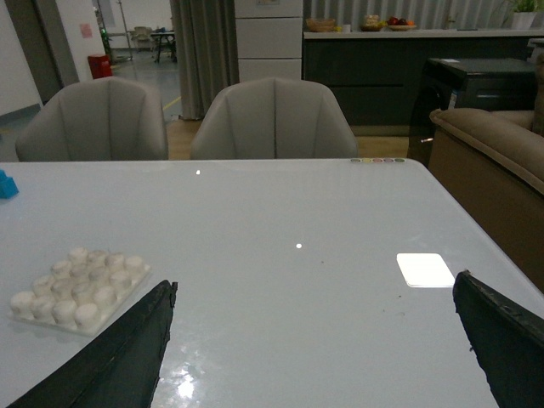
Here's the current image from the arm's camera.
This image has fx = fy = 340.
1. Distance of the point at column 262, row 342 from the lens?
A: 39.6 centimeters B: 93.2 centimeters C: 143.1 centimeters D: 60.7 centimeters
A
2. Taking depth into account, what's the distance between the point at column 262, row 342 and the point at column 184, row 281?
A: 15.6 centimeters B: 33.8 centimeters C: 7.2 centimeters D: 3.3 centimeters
A
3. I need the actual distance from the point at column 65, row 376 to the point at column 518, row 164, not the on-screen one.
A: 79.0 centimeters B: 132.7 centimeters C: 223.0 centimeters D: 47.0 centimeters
B
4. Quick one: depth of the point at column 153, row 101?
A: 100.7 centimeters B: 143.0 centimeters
A
